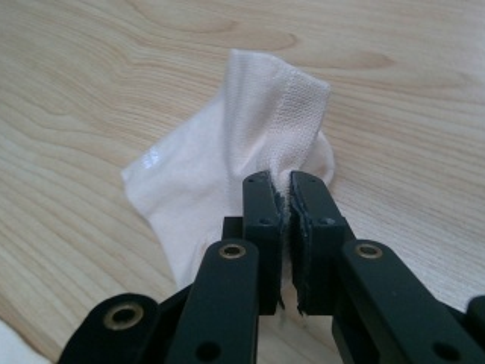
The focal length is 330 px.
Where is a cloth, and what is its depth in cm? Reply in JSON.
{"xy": [253, 132], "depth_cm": 12.4}
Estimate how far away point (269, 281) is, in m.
0.08
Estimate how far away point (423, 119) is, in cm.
13.9
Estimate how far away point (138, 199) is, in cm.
14.9
